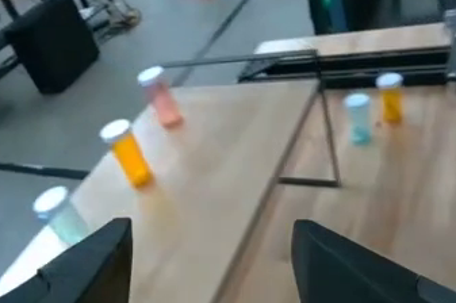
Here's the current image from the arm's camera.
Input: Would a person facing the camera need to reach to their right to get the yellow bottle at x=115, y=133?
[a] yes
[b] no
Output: a
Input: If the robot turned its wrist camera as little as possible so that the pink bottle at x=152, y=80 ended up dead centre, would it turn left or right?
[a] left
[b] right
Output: a
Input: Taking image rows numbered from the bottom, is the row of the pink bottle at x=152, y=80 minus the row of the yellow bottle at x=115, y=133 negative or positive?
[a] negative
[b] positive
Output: b
